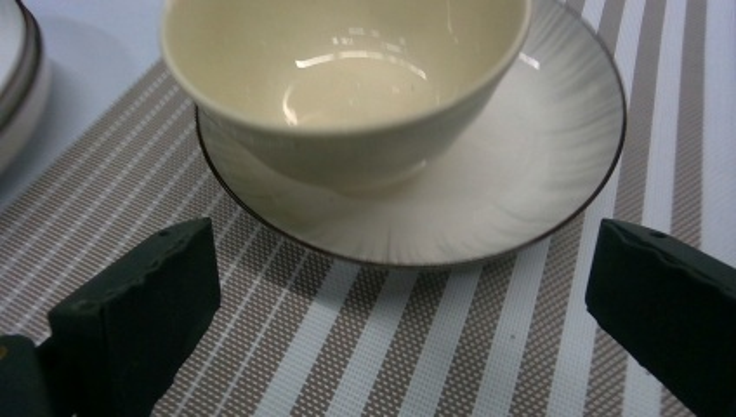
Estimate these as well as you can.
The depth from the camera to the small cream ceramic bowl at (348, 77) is 7.4 inches.
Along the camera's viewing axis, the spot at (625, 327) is 3.0 inches out.
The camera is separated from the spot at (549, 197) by 5.8 inches.
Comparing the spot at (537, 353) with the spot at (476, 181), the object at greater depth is the spot at (476, 181).
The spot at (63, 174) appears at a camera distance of 7.2 inches.
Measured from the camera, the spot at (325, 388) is 5.2 inches away.
